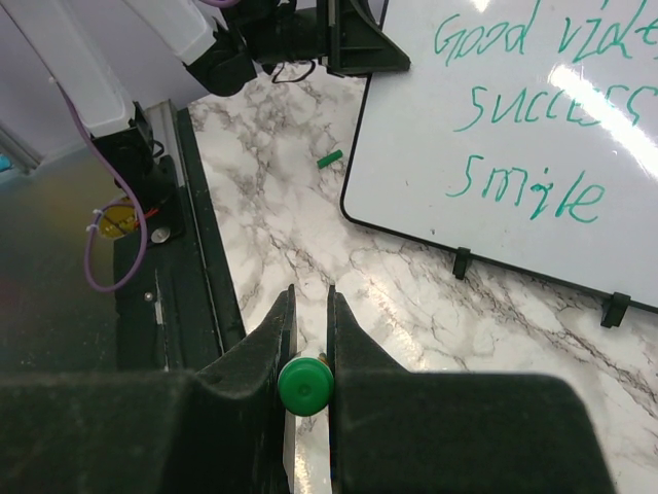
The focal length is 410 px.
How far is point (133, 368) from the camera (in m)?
0.471
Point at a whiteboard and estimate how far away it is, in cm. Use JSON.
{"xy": [510, 151], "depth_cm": 39.9}
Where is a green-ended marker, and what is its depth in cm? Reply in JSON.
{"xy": [336, 154], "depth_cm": 60.0}
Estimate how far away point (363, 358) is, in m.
0.086
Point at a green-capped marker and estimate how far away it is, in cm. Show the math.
Pixel: (304, 380)
Edges: (306, 357), (306, 416)
Size in the image = 416 - 357 = 59 px
Physical size ≈ 1.1 cm
Depth = focal length × physical size / size in the image = 410 × 1.1 / 59 = 7.6 cm
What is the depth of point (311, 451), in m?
0.378
